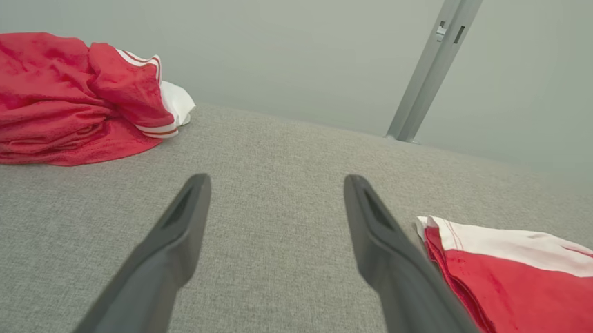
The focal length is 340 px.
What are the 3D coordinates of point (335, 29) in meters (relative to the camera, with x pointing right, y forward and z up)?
(0.075, 0.670, 0.269)

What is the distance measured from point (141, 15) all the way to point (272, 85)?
0.29 meters

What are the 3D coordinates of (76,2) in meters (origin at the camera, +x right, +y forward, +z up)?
(-0.425, 0.606, 0.319)

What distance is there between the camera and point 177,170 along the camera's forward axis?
11.43 inches

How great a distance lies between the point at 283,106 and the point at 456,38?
0.37m

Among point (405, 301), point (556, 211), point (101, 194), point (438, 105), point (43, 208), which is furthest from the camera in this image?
point (438, 105)

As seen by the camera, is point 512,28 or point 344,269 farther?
point 512,28

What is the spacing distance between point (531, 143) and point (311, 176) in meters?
0.75

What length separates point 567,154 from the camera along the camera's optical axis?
86.2cm

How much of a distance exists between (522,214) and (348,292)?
0.25 m

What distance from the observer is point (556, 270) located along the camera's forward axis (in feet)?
0.93

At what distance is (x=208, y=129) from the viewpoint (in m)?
0.37

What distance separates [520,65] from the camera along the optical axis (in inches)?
28.97

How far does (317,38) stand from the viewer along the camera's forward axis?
0.68 m

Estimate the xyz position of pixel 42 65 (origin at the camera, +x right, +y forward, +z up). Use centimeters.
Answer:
(-23.8, 29.1, 9.6)

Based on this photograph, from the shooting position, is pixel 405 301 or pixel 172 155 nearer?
pixel 405 301

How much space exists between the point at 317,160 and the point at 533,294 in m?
0.21

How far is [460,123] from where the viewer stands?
80.7 centimetres

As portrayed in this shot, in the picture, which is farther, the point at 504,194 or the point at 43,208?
the point at 504,194

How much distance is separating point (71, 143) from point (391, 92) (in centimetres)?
64.0

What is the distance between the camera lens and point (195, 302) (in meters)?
0.20

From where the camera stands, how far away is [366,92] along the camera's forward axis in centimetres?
74.6

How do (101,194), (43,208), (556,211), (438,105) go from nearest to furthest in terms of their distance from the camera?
(43,208) < (101,194) < (556,211) < (438,105)
